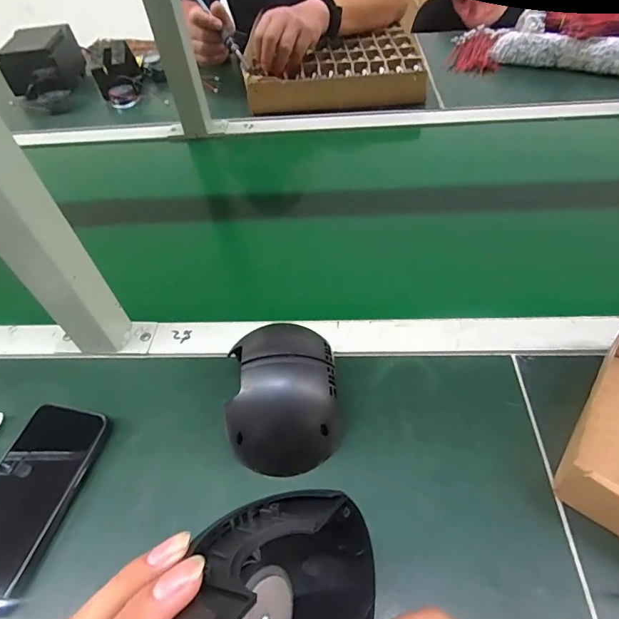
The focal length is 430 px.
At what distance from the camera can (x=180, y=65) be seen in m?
0.639

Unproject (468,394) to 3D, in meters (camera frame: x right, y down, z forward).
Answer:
(0.137, 0.074, 0.368)

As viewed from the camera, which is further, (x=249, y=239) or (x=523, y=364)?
(x=249, y=239)

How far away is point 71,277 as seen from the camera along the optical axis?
358 mm

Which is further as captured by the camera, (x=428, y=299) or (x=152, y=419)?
(x=428, y=299)

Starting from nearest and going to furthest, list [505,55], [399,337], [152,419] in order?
[152,419]
[399,337]
[505,55]

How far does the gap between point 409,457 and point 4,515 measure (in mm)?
317

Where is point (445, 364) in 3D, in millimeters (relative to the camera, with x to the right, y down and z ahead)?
(125, 51, 391)

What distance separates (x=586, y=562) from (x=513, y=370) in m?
0.151

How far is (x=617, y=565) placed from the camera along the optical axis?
28.7cm

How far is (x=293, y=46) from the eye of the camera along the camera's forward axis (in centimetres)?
69.6

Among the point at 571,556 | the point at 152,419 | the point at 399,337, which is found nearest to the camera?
the point at 571,556

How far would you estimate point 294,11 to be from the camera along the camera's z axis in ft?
2.273

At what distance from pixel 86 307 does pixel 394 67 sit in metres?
0.642

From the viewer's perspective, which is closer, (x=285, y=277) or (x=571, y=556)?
(x=571, y=556)

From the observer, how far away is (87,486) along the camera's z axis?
0.342 m

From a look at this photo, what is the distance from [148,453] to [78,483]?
5.5 centimetres

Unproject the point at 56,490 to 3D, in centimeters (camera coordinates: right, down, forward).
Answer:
(-19.5, 14.1, 33.0)

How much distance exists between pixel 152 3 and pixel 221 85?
294mm

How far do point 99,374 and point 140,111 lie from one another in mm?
636

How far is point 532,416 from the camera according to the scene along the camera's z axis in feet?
1.163

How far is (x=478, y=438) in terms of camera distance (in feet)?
1.117

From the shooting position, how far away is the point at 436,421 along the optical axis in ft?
1.155
